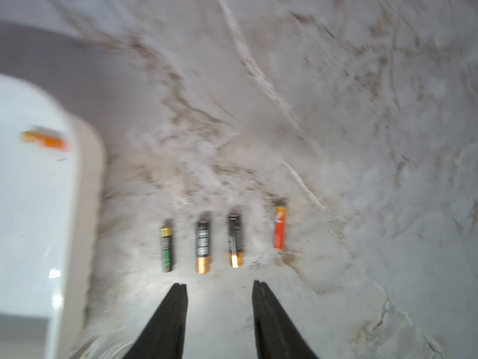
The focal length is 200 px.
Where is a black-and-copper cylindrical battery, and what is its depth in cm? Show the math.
Pixel: (203, 228)
Edge pixels: (202, 220), (203, 273)
Span in pixels = √((203 - 202)² + (273 - 220)²) = 53 px
Physical span ≈ 5.1 cm
Distance = focal length × physical span / span in pixels = 200 × 5.1 / 53 = 19.2 cm
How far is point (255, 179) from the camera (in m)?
0.213
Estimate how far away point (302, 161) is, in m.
0.215
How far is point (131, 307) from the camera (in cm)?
21.4
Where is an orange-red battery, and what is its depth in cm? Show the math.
Pixel: (281, 210)
Edge pixels: (279, 249), (280, 205)
Span in pixels = √((280 - 279)² + (249 - 205)²) = 44 px
Physical span ≈ 4.4 cm
Distance = focal length × physical span / span in pixels = 200 × 4.4 / 44 = 20.0 cm
